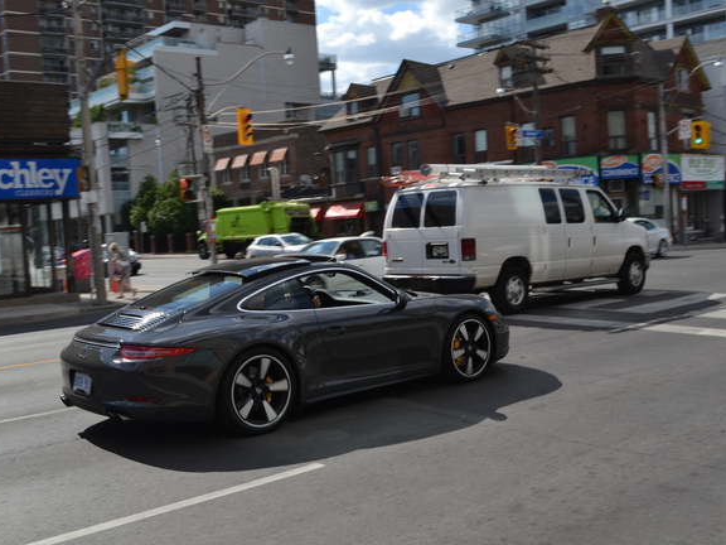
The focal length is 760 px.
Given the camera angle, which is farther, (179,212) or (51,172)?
(179,212)

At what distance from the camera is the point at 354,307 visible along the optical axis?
22.9 feet

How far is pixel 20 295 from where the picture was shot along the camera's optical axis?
21047 mm

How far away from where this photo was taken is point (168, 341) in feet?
19.1

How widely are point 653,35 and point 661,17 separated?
2.22 meters

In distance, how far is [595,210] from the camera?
14165mm

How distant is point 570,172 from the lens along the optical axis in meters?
14.0

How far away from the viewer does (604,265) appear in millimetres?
14266

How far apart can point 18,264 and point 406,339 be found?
672 inches

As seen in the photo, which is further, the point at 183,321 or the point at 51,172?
the point at 51,172

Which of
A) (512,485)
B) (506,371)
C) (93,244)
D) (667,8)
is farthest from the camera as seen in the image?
(667,8)

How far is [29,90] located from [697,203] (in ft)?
128

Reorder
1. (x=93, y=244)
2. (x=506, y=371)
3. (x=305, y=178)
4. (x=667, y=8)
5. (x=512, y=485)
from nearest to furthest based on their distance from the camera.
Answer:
(x=512, y=485), (x=506, y=371), (x=93, y=244), (x=305, y=178), (x=667, y=8)

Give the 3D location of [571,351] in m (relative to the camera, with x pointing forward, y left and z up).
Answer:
(9.34, -2.55, -0.96)

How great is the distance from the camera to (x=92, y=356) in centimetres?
603

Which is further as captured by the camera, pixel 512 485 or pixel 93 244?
pixel 93 244

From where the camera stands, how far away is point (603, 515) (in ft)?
14.2

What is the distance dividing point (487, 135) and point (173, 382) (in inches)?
1612

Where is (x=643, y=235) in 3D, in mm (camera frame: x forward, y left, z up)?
(15085, -5546, 735)

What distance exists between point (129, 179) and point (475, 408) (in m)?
74.9

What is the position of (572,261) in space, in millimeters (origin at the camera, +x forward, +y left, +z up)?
(13705, -3770, 192)

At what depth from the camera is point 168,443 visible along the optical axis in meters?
6.17

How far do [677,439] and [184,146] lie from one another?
75.6 m
